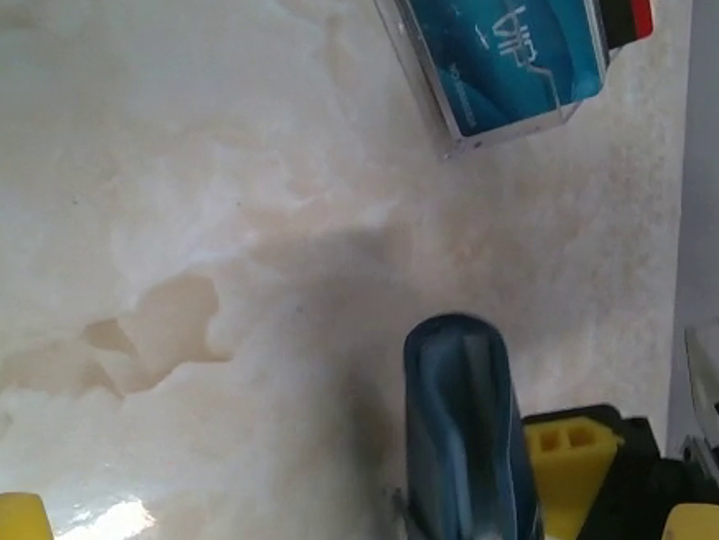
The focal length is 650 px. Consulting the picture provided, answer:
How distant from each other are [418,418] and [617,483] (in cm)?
10.7

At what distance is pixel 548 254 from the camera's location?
0.366 m

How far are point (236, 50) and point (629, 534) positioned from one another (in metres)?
0.228

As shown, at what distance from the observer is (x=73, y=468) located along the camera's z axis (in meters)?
0.146

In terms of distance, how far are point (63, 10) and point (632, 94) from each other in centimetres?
43.2

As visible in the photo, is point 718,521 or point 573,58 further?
point 573,58

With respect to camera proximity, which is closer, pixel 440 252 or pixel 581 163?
pixel 440 252

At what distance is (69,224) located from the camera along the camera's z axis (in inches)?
5.64

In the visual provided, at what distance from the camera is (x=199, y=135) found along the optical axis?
0.170 m

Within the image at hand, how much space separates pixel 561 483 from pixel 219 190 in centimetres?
16.7

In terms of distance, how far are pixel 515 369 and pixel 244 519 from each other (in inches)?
7.54

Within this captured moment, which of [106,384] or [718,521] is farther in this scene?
[106,384]

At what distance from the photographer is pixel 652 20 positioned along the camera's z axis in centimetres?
24.9

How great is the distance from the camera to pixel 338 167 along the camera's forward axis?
21.6cm

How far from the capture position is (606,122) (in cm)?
43.2

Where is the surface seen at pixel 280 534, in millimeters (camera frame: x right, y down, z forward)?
(-25, 85, 204)

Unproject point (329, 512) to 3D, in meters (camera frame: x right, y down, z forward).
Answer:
(-0.010, 0.085, 0.224)

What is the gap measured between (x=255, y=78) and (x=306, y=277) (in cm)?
6.2

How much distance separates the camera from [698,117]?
675 millimetres

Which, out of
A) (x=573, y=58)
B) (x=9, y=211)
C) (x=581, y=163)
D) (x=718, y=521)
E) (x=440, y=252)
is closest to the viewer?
(x=718, y=521)

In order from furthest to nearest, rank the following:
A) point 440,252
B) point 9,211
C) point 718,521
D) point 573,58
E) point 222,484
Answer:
point 440,252
point 573,58
point 222,484
point 9,211
point 718,521

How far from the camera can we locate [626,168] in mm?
474

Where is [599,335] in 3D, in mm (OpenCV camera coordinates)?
(168, 45, 452)
